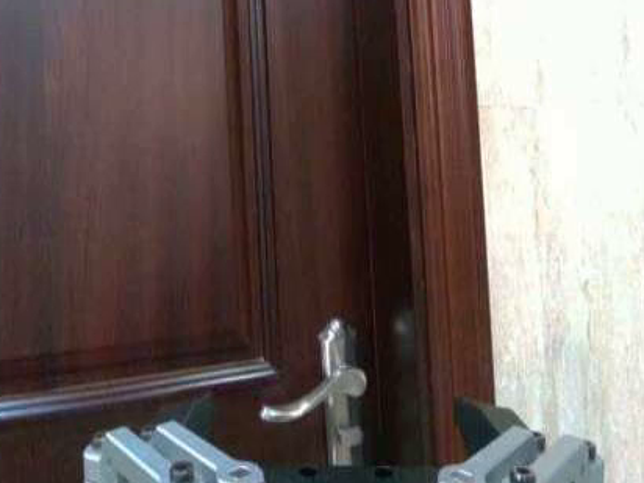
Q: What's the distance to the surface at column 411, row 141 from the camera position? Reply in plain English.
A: It's about 52.8 cm away.
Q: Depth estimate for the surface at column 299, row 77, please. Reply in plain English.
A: Maybe 59.0 cm.
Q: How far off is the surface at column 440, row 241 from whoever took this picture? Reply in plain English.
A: Approximately 51.2 cm.
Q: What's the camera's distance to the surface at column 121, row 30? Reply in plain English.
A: Estimated at 53.1 cm.
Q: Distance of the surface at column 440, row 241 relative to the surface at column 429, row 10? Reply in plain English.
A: Best guess: 17.9 cm.
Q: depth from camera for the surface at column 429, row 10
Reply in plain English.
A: Roughly 52.3 cm from the viewpoint.
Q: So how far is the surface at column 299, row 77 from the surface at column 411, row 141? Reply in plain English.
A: I'd say 14.9 cm.
